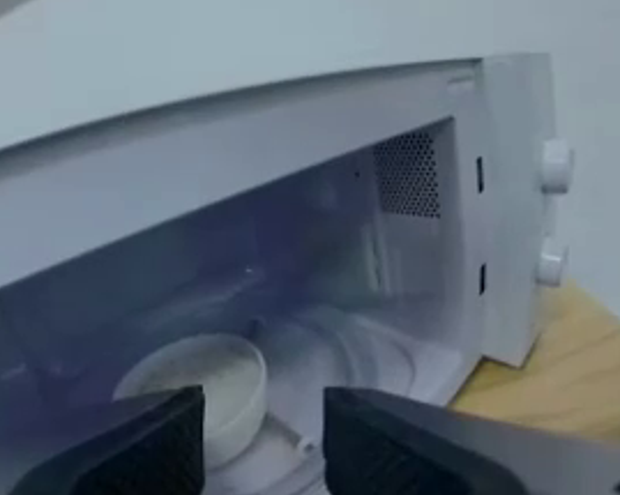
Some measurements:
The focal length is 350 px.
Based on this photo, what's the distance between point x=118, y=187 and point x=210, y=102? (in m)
0.036 m
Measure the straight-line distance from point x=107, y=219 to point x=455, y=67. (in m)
0.196 m
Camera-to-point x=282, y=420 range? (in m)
0.238 m
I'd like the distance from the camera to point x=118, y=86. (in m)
0.513 m
